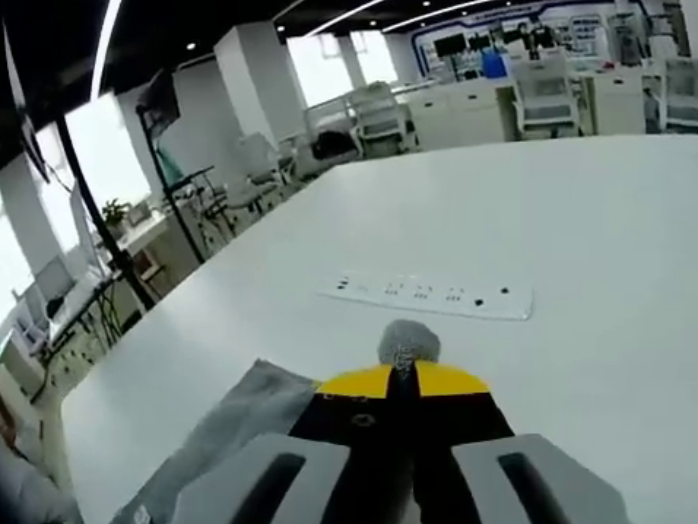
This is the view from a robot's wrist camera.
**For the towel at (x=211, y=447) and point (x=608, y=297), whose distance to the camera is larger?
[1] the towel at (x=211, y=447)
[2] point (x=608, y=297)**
[1] the towel at (x=211, y=447)

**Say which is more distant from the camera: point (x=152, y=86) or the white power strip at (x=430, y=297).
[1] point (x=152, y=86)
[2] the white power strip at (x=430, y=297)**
[1] point (x=152, y=86)

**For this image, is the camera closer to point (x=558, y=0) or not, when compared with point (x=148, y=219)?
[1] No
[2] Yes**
[1] No

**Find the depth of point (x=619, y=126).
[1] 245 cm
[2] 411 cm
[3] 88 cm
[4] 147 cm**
[4] 147 cm

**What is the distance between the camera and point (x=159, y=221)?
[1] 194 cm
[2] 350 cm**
[1] 194 cm

